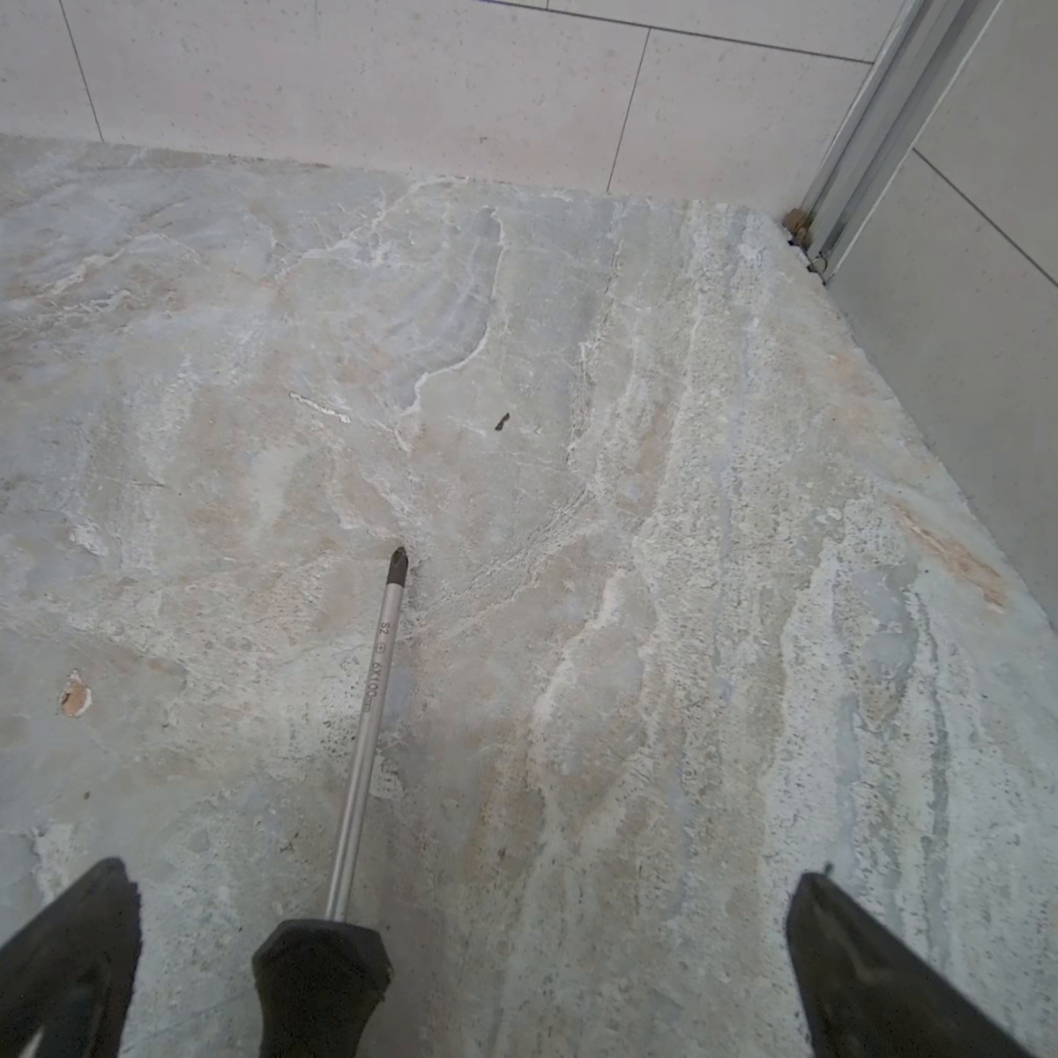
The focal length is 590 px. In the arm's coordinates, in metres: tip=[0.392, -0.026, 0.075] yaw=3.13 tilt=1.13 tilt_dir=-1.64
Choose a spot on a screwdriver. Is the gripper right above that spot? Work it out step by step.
Screwdriver: at (368, 715)
Spot straight below the gripper: (453, 942)
Gap right in the picture ≈ -0.026 m
Gap up in the picture ≈ 0.051 m
Picture right, in the arm's axes = (cos(yaw), sin(yaw)) = (cos(3.13), sin(3.13)) = (-1.000, 0.012)
Picture up, in the arm's axes = (-sin(yaw), cos(yaw)) = (-0.012, -1.000)
Move = gap right * picture right + gap up * picture up = -0.026 * (-1.000, 0.012) + 0.051 * (-0.012, -1.000) = (0.025, -0.051) m
Goal = tip + move = (0.392, -0.026) + (0.025, -0.051) = (0.417, -0.077) m
Distance to move = sqrt(0.025^2 + (-0.051)^2) = 0.057 m
Lined up (within 0.02 m)? 0.057 >= 0.02, so no
